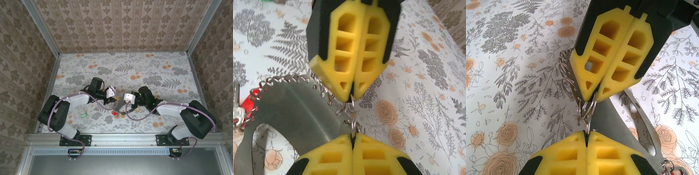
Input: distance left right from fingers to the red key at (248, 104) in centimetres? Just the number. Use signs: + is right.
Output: -11.0
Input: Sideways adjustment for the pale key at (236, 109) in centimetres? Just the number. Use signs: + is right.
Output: -12.1
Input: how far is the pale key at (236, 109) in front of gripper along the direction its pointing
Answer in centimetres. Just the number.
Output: 5.6
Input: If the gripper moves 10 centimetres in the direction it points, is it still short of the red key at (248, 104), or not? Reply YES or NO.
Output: NO
